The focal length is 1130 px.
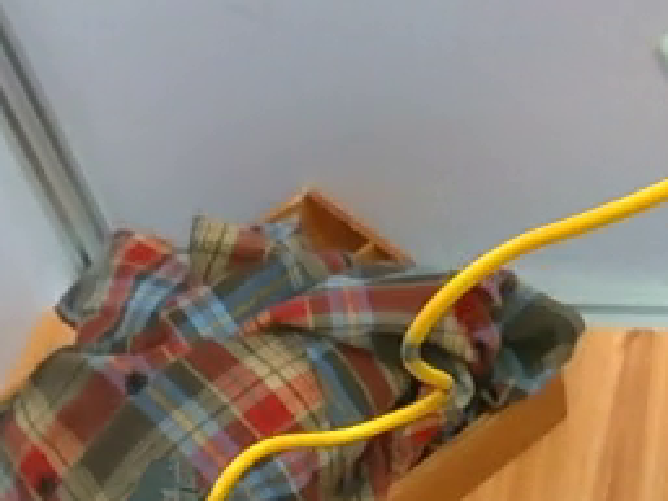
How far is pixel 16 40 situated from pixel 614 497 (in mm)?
506

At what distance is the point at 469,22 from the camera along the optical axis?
0.713 metres

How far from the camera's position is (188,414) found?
55.8 cm

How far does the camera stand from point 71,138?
857 mm

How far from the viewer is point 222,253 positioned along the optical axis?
2.107 ft

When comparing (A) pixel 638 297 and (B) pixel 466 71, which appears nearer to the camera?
(B) pixel 466 71

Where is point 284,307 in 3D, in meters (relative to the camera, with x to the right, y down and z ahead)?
(-0.027, 0.031, 0.598)

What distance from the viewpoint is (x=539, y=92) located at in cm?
73.5

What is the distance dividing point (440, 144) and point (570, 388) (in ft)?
0.612

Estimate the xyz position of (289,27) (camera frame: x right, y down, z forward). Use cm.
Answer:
(-3.1, -14.2, 74.2)

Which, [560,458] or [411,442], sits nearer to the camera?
[411,442]

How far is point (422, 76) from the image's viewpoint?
29.36 inches

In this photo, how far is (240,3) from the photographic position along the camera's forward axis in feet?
2.426

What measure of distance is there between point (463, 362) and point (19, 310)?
0.389 metres

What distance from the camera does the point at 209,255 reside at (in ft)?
2.116

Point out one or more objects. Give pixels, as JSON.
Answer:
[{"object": "thin yellow wire", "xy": [541, 227]}]

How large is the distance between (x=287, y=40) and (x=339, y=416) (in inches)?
11.17

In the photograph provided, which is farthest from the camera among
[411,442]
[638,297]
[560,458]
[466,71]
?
[638,297]
